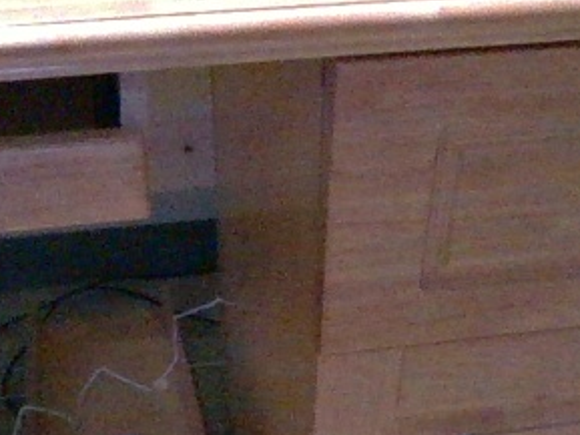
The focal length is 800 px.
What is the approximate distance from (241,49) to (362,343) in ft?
0.713

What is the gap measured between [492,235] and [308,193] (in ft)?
0.385

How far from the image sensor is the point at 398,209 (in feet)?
1.592

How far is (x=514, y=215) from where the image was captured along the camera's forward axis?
0.504 metres

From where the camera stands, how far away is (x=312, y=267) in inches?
20.31

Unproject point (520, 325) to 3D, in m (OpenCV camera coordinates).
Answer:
(0.155, 0.074, 0.548)

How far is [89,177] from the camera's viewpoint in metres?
0.406

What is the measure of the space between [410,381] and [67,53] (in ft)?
1.042

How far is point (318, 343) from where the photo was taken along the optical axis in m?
0.525

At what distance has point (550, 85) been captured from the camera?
1.536 ft

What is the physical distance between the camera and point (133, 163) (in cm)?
41.1

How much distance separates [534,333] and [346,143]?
0.674 feet

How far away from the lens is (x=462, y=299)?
527mm

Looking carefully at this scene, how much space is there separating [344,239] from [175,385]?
676mm

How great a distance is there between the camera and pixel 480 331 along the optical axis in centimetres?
54.2

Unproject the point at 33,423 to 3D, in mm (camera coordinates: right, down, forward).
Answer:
(-343, 276, 1026)

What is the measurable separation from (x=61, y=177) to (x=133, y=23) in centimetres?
8.4

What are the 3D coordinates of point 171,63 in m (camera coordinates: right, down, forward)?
(-0.059, -0.076, 0.401)
